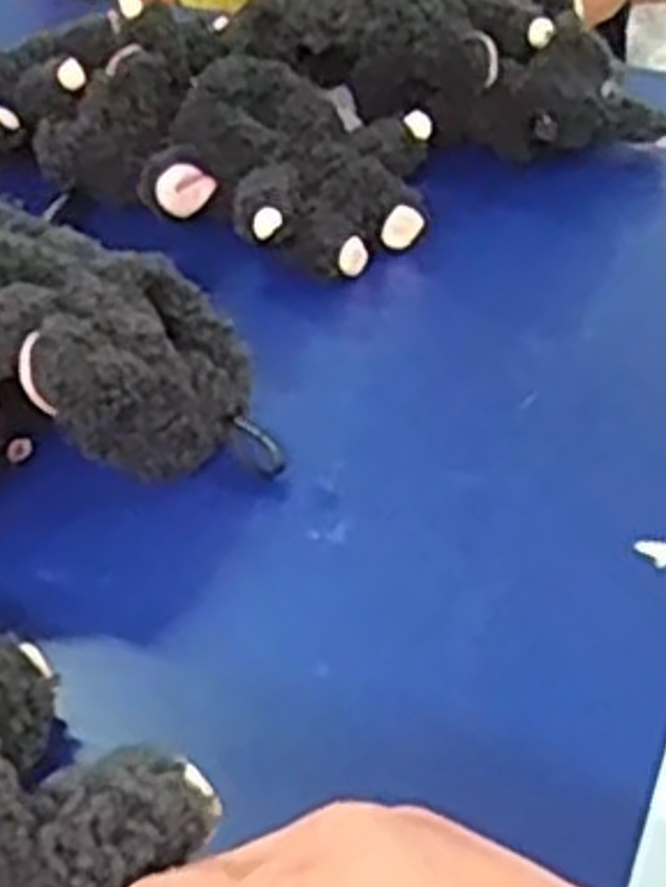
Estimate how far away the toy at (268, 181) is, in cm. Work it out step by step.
Edge pixels: (172, 123), (428, 221)
Real size ≈ 13.0 cm
Apparent size = √((428 - 172)² + (221 - 123)²) = 274 px
Focal length ≈ 1380 px
Depth = focal length · real size / apparent size = 1380 · 13.0 / 274 = 65.5 cm
